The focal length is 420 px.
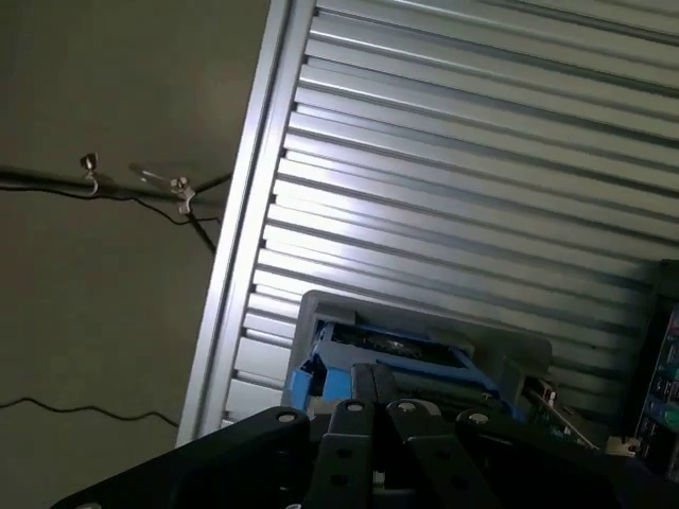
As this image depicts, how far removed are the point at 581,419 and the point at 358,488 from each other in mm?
263

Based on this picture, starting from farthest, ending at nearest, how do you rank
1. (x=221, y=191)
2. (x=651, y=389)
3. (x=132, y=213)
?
(x=132, y=213)
(x=221, y=191)
(x=651, y=389)

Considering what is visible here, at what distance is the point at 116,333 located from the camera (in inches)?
49.56

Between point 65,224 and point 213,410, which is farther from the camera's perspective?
point 65,224

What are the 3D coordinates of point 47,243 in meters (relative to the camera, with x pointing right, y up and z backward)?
(-0.891, 0.048, -1.260)

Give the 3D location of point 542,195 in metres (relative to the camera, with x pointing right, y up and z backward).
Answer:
(0.172, 0.054, -0.352)

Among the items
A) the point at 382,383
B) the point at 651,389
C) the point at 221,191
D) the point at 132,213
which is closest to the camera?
the point at 382,383

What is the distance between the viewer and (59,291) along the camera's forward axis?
1.266 metres

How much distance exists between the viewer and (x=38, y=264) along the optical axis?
4.154 feet

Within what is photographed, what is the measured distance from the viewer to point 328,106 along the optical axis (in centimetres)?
35.5

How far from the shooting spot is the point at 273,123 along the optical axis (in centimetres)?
35.8

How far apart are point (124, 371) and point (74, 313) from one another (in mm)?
236

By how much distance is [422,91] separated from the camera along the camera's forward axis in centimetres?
35.0

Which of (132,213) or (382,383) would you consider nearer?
(382,383)

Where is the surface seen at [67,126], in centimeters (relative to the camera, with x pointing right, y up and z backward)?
(-82.0, 40.0, -124.5)

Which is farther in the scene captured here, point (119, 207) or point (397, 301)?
point (119, 207)

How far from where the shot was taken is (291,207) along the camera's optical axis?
36.5cm

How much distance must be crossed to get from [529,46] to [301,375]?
325 millimetres

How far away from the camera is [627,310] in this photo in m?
0.354

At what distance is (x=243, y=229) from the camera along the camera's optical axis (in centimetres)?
36.9

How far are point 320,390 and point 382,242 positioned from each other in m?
0.176

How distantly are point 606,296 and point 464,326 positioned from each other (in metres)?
0.124

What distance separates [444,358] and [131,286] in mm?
1183
